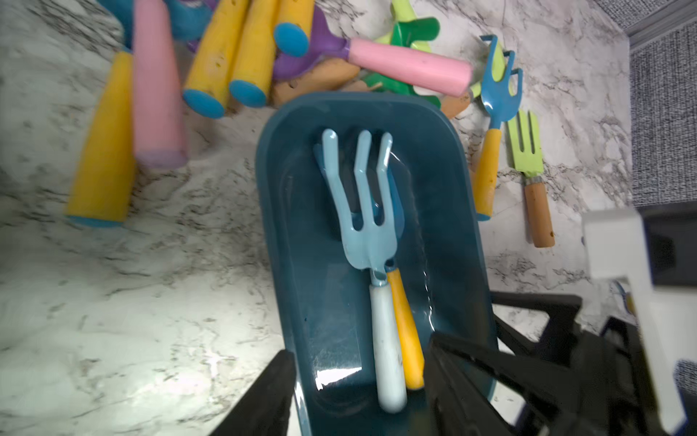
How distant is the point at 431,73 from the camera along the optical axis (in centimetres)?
19.2

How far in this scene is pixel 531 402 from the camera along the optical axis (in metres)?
0.13

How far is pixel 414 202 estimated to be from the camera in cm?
24.4

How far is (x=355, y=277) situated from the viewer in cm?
21.4

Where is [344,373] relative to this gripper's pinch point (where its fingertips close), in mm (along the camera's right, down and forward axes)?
(-9, 68, 108)

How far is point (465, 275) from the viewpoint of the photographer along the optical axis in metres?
0.21

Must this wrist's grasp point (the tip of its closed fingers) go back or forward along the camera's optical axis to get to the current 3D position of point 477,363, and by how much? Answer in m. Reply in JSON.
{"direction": "forward", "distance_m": 0.054}

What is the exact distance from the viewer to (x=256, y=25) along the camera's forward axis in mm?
169

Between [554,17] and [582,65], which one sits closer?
[554,17]

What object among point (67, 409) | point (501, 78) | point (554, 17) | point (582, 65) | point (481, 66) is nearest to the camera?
point (67, 409)

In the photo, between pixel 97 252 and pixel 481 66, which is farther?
pixel 481 66

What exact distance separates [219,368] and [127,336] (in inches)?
2.39

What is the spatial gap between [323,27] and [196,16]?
3.67 inches

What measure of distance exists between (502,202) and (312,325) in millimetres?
272

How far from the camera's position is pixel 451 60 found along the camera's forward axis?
7.59 inches

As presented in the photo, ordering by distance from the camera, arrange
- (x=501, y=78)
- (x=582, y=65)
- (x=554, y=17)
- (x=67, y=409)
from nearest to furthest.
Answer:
(x=67, y=409)
(x=501, y=78)
(x=554, y=17)
(x=582, y=65)

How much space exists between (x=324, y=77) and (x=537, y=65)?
14.15 inches

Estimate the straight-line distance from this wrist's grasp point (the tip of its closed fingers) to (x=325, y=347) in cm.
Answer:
11.7

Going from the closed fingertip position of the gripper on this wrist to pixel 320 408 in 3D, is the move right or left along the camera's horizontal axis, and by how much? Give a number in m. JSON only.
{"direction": "left", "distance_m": 0.027}

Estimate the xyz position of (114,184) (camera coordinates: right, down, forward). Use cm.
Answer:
(-14.4, -2.1, 14.5)

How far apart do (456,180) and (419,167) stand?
41mm

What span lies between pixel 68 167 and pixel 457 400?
23.8cm

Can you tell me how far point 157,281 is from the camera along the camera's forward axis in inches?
6.52

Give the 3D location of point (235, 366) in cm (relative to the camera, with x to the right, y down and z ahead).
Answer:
(-8.9, 10.0, 18.1)

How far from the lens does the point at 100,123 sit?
14.4 cm

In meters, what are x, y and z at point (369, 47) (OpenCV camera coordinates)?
(0.011, -0.128, 0.191)

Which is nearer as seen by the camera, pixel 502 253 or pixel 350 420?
pixel 350 420
